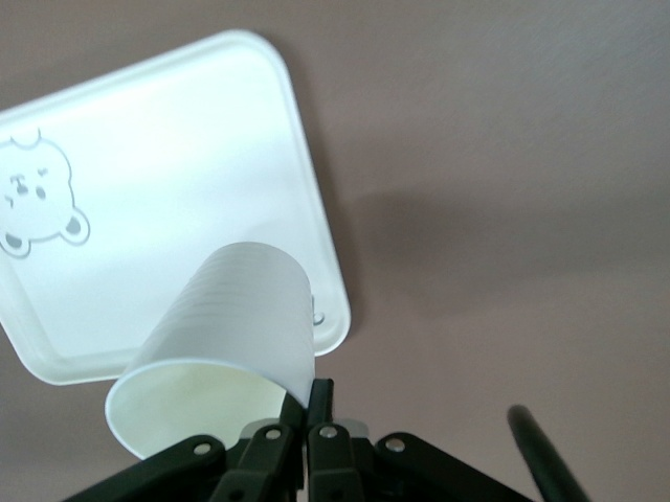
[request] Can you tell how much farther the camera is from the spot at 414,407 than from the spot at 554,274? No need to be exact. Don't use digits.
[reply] five centimetres
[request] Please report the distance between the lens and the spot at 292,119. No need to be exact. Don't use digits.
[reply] twenty-six centimetres
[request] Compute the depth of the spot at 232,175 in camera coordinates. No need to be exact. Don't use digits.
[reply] twenty-eight centimetres
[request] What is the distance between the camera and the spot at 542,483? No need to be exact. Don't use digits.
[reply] twenty-four centimetres
